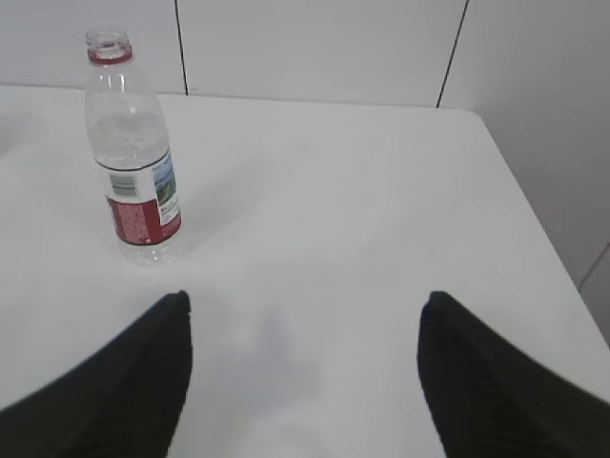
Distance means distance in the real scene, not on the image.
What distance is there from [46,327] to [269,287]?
199mm

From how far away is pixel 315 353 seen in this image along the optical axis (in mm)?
409

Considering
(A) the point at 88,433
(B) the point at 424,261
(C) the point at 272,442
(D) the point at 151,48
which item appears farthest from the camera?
(D) the point at 151,48

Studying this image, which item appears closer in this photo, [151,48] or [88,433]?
[88,433]

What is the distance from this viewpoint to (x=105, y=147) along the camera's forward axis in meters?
0.380

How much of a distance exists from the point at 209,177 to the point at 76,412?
526 millimetres

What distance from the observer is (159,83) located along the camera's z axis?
0.726 m

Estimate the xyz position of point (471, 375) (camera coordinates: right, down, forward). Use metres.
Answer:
(0.031, 0.031, 0.089)

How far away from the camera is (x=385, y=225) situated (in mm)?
540

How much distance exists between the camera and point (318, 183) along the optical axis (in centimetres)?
59.0

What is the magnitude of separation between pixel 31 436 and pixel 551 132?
86.0 centimetres

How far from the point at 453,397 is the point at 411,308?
1.208 feet

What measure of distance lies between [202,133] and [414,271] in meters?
0.351

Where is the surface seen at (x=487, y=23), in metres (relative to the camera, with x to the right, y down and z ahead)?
(0.253, -0.265, 0.662)

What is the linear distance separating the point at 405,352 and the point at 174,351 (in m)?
0.348

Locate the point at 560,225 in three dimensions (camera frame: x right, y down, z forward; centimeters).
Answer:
(49.9, 2.7, 92.7)

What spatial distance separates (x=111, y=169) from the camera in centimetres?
38.8

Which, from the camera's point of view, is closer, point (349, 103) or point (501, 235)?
point (501, 235)

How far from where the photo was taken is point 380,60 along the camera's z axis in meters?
0.700

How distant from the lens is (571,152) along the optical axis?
80.9 centimetres

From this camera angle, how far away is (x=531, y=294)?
47.9 cm

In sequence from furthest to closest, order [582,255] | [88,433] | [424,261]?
[582,255] → [424,261] → [88,433]

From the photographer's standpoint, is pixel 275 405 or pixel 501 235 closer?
pixel 275 405
